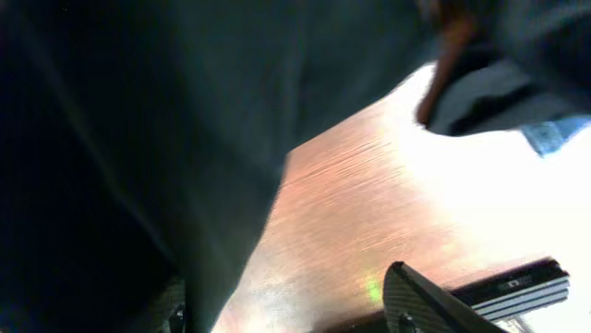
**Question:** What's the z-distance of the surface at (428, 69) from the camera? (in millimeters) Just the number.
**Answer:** 186

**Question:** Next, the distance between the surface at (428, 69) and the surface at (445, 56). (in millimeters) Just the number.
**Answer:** 12

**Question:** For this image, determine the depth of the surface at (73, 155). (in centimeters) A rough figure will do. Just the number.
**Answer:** 18

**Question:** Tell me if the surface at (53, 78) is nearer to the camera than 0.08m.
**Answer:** no

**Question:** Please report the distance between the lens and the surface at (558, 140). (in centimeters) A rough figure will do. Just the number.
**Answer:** 21

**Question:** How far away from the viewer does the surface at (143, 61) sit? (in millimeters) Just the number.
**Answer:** 164

